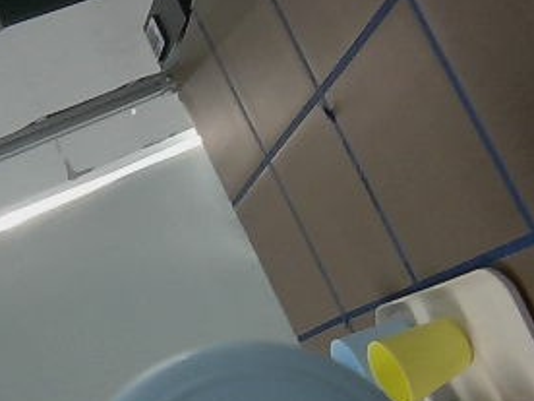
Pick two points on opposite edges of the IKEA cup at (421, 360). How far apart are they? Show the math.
True size ≈ 6.7 cm
Edge pixels: (407, 332), (436, 390)
Size in the image = √((436 - 407)² + (390 - 332)²) = 65 px
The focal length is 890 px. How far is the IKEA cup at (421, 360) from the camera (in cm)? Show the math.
Distance from the camera = focal length × true size / size in the image = 890 × 6.7 / 65 = 91.7 cm
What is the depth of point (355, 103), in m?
0.93
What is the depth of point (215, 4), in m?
1.18
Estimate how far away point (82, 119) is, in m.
1.47
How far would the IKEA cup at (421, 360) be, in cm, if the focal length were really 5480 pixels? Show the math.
Distance from the camera = focal length × true size / size in the image = 5480 × 6.7 / 65 = 564.9 cm
